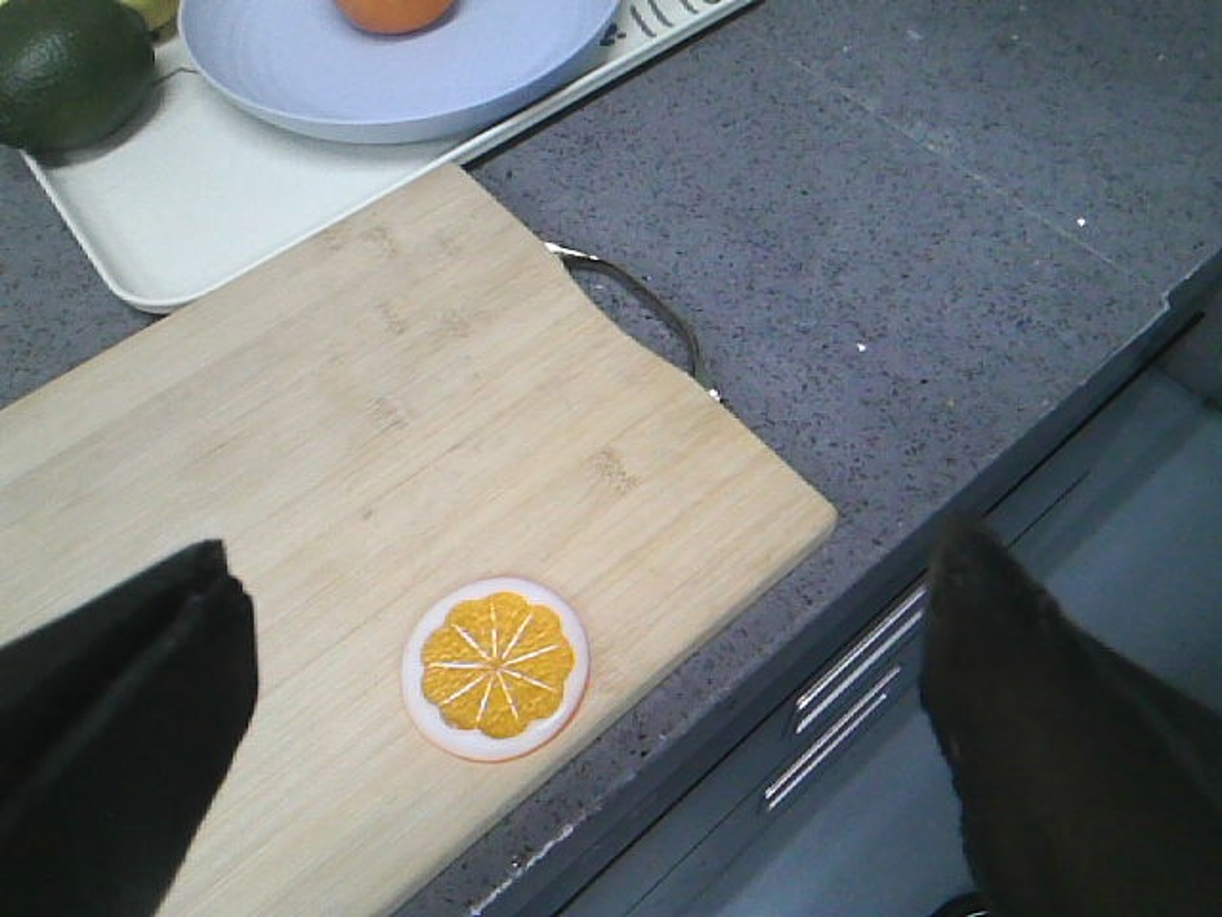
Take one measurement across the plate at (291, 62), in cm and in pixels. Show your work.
True span ≈ 18.1 cm
Opposite edges: (199, 71), (581, 71)
Span in the image = 581 - 199 = 382 px
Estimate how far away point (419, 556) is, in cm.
31.7
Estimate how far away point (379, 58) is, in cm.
49.0
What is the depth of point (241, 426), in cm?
35.1
